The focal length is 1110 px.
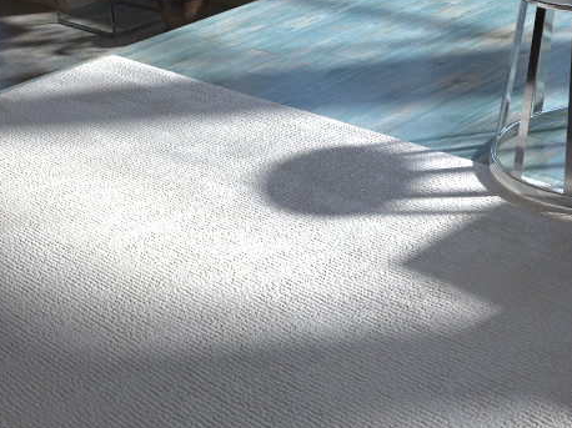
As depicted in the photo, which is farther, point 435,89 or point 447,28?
point 447,28

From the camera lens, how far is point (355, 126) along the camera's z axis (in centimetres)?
325

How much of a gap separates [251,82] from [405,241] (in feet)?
4.19

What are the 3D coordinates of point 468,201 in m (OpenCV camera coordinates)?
(0.45, -0.03, 2.75)

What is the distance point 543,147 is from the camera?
9.80ft

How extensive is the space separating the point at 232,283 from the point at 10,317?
500mm

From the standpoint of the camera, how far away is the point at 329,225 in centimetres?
271

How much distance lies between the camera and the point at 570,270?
94.8 inches

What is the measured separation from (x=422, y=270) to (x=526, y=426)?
578mm

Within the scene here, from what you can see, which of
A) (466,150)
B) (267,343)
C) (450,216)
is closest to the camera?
(267,343)

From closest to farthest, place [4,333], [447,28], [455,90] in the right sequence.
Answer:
[4,333], [455,90], [447,28]

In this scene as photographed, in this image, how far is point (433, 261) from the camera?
2.50 m

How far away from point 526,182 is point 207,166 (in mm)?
891

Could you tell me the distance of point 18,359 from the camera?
7.60ft

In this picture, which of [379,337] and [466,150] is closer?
[379,337]

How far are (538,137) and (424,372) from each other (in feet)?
3.74

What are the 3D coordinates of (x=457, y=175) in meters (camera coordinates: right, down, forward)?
(0.44, -0.10, 2.88)

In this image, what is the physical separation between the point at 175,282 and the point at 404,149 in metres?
0.85

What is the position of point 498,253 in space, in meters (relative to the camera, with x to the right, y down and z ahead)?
(0.47, 0.09, 2.51)

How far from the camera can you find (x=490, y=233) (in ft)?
8.50

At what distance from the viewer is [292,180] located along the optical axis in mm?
2962

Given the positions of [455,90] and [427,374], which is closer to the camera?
[427,374]

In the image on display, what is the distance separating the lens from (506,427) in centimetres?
196
